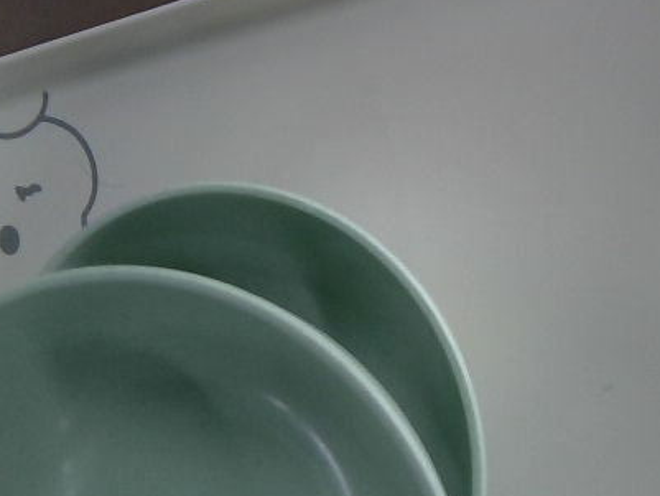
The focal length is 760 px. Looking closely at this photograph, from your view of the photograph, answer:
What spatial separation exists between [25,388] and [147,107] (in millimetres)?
108

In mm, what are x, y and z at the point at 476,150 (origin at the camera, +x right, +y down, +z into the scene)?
(45, -30, 229)

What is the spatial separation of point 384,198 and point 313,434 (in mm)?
79

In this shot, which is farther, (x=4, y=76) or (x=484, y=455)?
(x=4, y=76)

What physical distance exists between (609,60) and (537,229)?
0.06 m

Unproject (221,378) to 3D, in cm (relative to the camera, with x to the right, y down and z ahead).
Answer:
(-2.7, 3.2, 19.7)

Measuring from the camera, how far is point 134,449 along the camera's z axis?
0.20 metres

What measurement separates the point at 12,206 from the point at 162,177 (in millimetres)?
61

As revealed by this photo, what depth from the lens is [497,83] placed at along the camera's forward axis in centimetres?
22.7

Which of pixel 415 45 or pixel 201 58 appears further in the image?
pixel 201 58

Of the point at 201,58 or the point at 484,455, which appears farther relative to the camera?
the point at 201,58

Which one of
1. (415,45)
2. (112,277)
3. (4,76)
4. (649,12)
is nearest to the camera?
(112,277)

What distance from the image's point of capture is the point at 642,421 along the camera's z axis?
21.6cm

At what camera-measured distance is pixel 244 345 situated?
19.6cm

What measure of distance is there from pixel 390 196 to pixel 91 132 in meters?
0.11

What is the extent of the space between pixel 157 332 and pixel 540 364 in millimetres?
110

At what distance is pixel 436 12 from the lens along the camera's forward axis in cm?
23.2

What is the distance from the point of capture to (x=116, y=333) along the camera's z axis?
0.19 m

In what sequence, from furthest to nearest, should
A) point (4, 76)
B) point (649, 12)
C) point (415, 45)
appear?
point (4, 76) > point (415, 45) > point (649, 12)

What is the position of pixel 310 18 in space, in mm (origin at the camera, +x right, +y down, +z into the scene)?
(-7, -75, 245)

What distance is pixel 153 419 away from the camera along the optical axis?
199 mm

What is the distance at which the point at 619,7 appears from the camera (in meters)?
0.21

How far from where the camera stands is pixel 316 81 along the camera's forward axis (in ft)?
0.81
